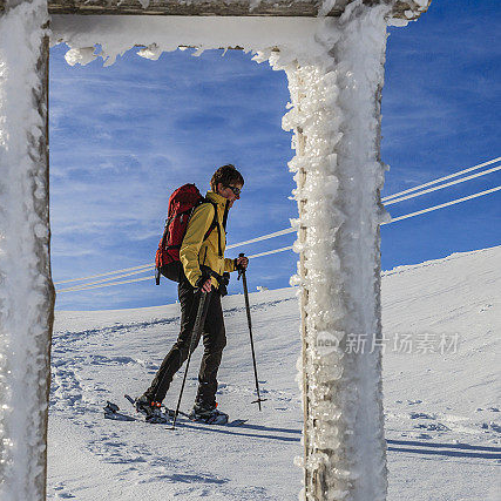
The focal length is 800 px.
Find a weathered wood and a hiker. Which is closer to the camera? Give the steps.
Weathered wood: pixel (204, 6), depth ≈ 190.1 cm
Hiker: pixel (196, 282), depth ≈ 491.9 cm
Depths: 190.1 < 491.9
Closer: weathered wood
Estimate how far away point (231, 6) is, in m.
1.901
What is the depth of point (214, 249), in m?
4.923
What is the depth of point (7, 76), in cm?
184.9
